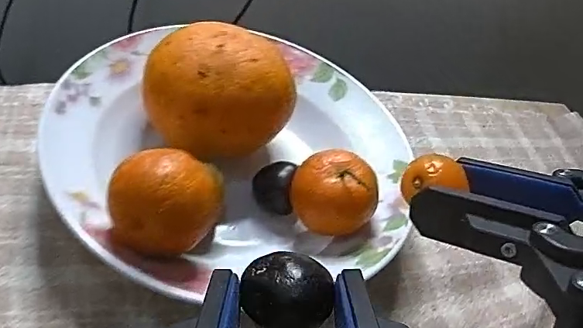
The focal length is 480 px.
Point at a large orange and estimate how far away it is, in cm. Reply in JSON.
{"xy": [165, 200], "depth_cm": 15.1}
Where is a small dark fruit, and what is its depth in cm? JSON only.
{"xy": [286, 291], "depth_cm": 11.2}
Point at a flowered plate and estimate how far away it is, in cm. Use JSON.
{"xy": [92, 123], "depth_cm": 21.0}
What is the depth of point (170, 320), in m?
0.176
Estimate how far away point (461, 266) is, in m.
0.234
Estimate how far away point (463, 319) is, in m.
0.211
